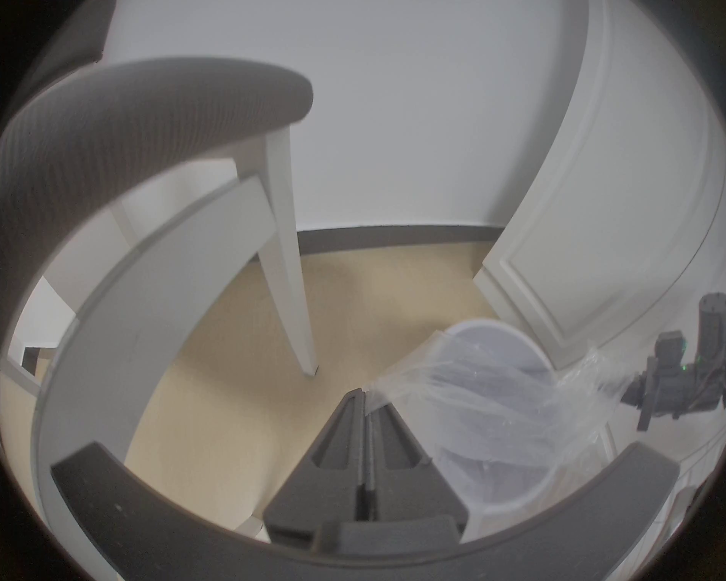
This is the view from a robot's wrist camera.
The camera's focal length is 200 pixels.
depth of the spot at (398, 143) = 16.5 inches
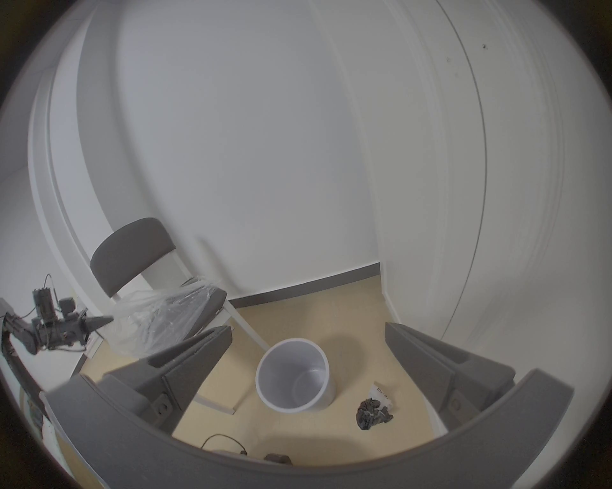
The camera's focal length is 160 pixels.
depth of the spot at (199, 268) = 35.7 inches
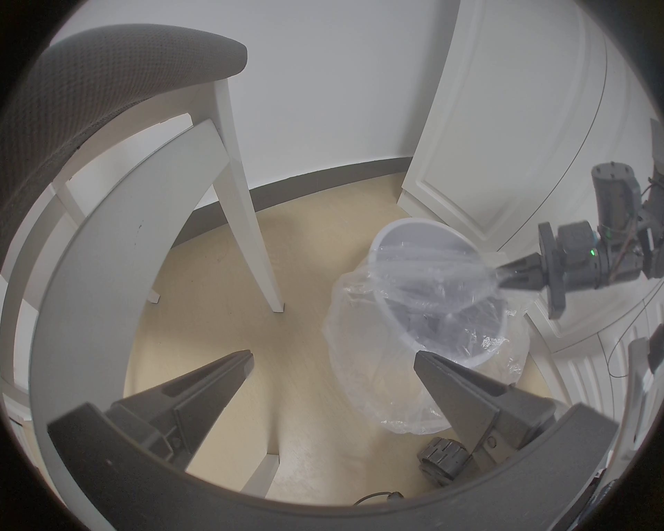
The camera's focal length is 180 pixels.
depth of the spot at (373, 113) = 20.5 inches
